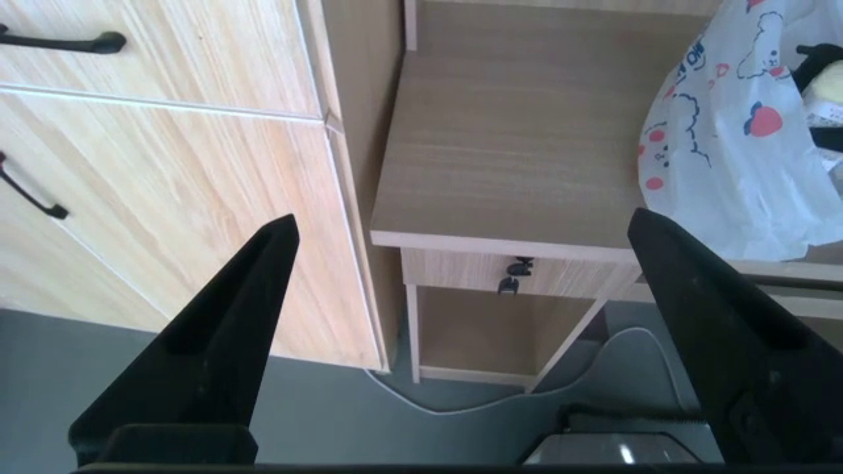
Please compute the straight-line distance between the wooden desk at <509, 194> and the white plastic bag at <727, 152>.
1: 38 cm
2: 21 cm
2
